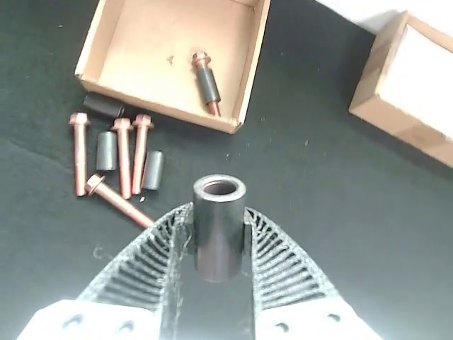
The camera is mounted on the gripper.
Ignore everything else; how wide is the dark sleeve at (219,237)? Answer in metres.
0.019 metres, roughly.
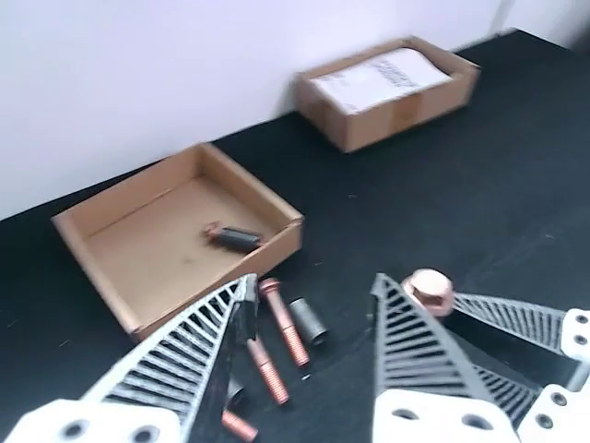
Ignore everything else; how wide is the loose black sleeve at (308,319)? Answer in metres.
0.018 metres, roughly.
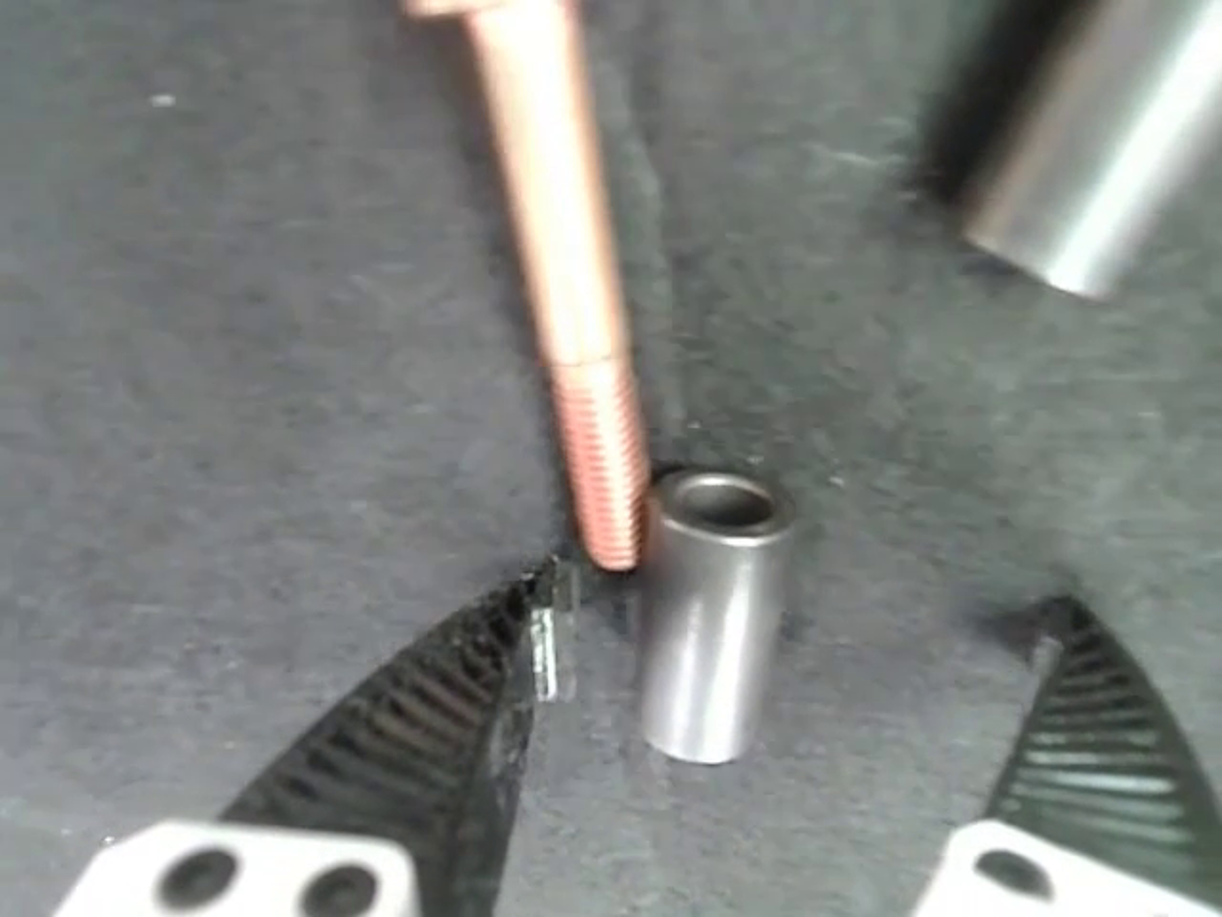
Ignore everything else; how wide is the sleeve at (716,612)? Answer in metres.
0.019 metres, roughly.
